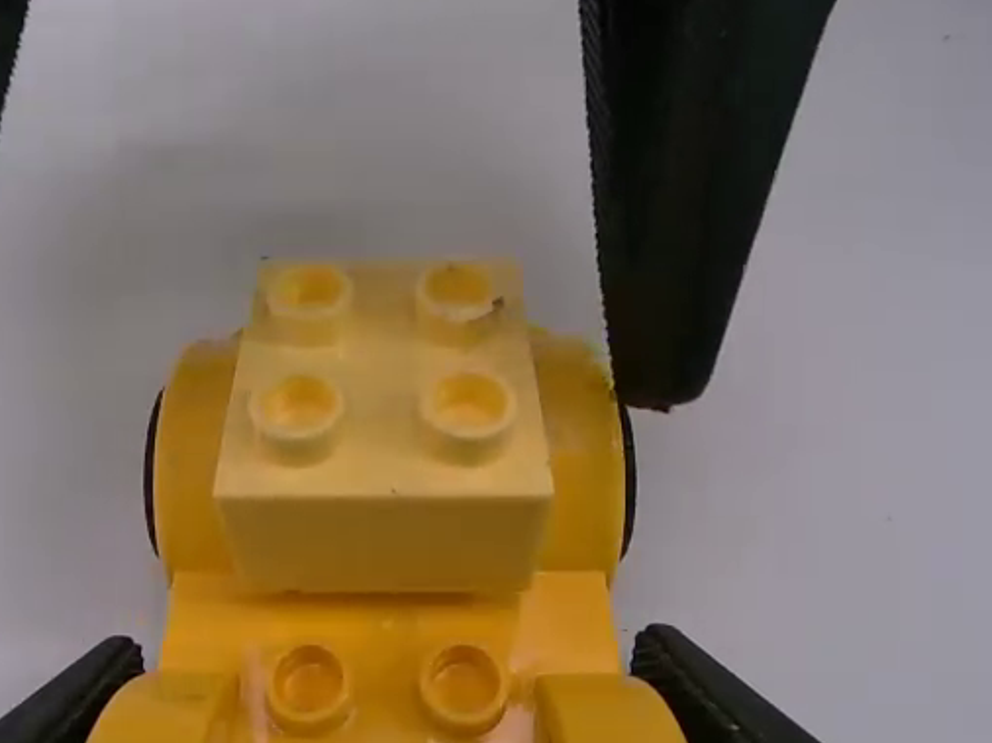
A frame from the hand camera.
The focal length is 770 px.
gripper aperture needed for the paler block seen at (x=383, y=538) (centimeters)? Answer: I'd say 3.3 centimeters.
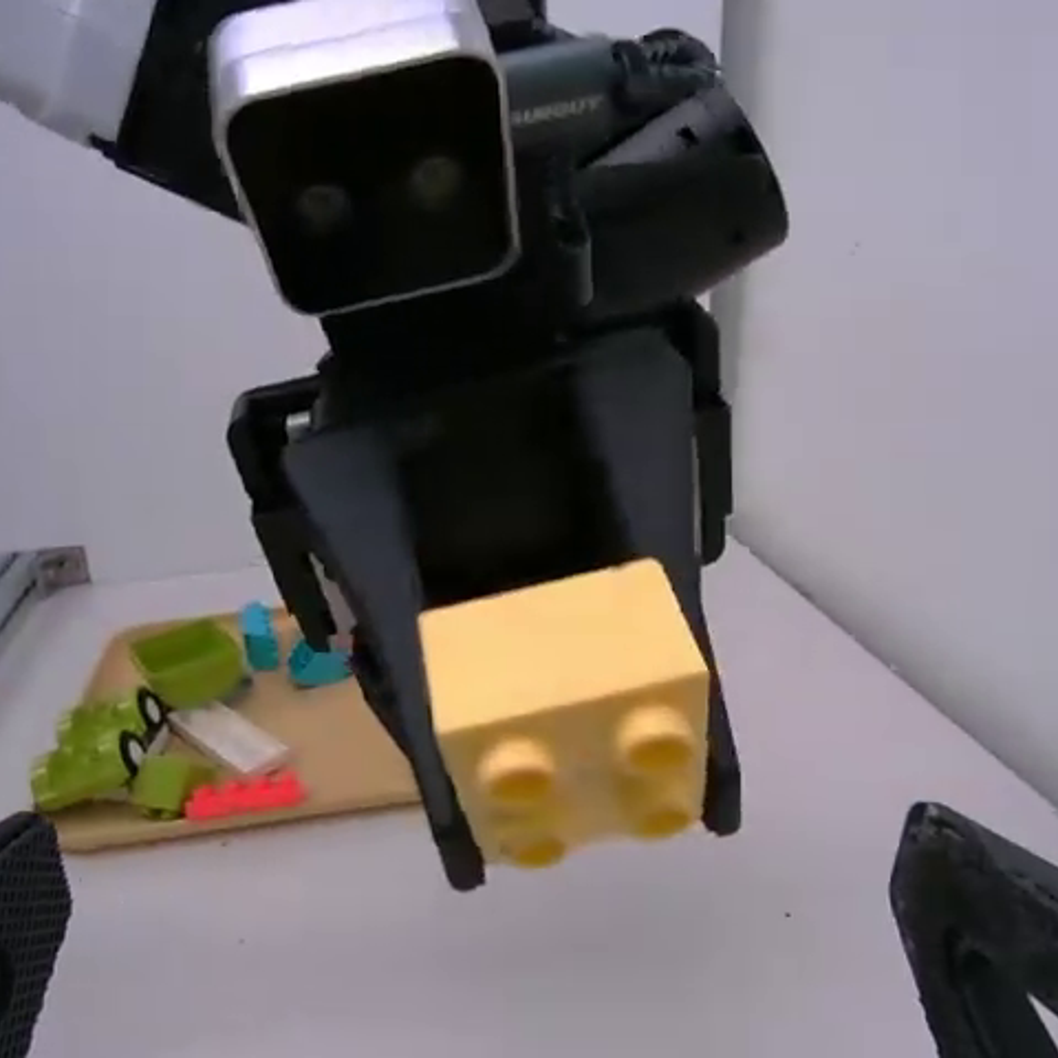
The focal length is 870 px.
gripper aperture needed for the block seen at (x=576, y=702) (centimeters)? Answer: I'd say 3.2 centimeters.
